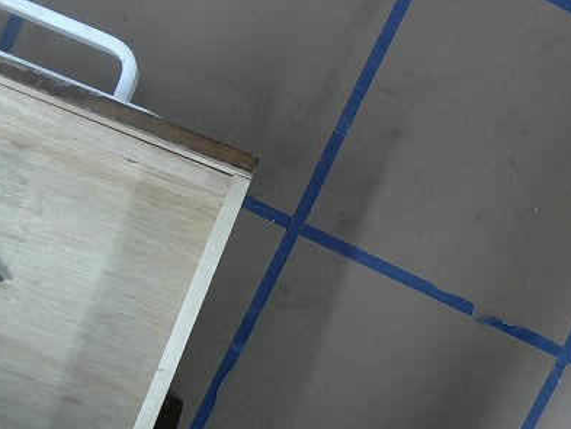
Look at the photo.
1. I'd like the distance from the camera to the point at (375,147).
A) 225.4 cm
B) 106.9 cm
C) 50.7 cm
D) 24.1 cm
C
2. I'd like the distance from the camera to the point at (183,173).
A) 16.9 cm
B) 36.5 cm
B
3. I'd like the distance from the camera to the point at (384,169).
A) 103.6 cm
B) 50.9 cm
B
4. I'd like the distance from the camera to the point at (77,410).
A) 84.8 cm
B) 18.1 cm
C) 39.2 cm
C
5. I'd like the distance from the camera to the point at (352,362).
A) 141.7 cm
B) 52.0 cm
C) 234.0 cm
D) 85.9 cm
B
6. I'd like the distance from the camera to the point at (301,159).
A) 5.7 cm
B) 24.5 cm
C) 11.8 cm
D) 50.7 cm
D
